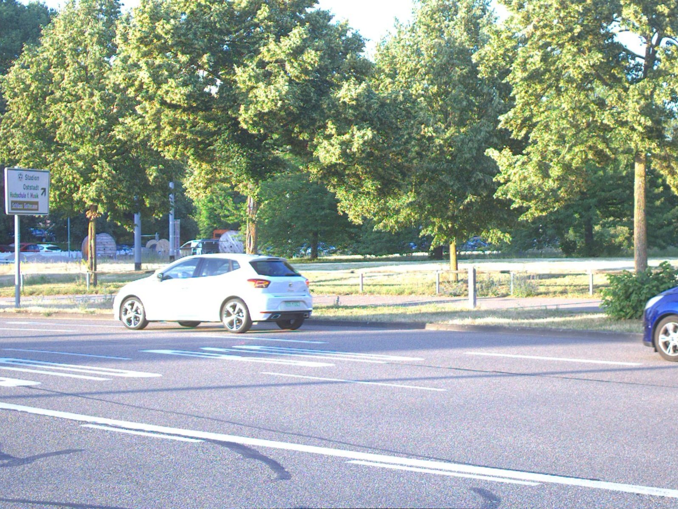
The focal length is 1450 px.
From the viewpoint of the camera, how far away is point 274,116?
104 feet

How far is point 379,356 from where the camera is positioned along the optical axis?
20.4 meters

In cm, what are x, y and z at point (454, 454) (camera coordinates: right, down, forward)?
(85, 146, 1074)

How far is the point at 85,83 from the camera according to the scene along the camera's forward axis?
43.7 meters

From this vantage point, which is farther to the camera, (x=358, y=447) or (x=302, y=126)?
(x=302, y=126)

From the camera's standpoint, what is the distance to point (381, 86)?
1312 inches

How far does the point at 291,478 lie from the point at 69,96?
3715cm

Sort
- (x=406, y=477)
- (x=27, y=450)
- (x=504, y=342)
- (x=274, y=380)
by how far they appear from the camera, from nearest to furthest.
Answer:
(x=406, y=477) < (x=27, y=450) < (x=274, y=380) < (x=504, y=342)

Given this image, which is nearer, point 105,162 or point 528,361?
point 528,361

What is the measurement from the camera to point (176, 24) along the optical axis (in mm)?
31272

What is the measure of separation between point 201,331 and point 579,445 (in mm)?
16139

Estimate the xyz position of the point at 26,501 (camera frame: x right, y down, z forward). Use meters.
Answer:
(-1.85, 1.45, 8.62)

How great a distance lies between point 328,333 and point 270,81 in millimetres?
8000

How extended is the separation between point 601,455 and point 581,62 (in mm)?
15624

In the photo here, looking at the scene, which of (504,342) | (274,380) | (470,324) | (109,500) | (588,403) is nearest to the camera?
(109,500)

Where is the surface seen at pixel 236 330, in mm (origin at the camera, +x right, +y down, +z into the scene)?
(-1901, 1389, 26868)

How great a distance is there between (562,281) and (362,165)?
8489 millimetres

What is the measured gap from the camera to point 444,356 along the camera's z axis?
2047 centimetres

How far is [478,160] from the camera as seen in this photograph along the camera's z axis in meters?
37.7

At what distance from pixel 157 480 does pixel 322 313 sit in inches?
658

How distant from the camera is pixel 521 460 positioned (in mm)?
10432

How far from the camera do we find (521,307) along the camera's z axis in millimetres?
32766

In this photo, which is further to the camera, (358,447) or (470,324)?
(470,324)
